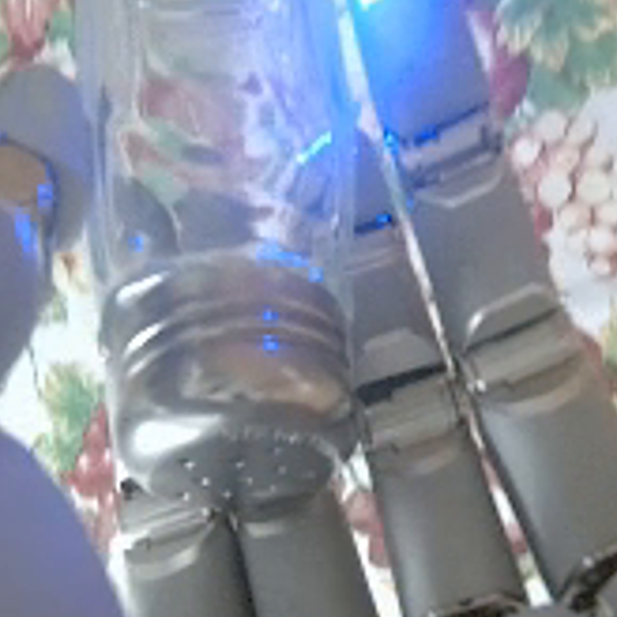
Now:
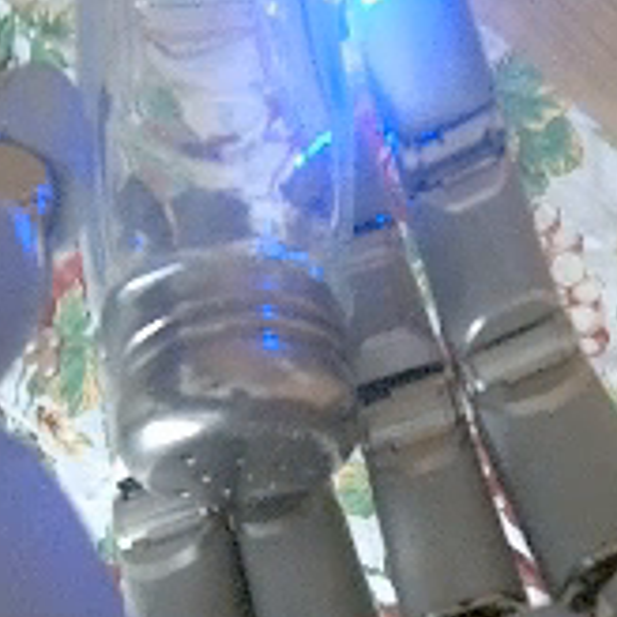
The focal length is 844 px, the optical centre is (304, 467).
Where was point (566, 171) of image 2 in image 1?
[610, 86]
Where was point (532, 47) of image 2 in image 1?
out of view
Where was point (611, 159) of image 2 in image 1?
out of view
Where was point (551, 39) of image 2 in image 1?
out of view
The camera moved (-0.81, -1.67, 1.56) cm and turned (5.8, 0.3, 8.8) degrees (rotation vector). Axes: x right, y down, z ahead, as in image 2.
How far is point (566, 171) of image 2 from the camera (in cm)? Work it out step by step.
In image 1: (610, 86)
Lens distortion: small, but non-square pixels can throw off triangulation
Depth by eye ≈ 47.5 cm
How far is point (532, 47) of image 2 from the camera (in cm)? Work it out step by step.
In image 1: out of view, so can't triangulate
Depth by eye ≈ 45.8 cm
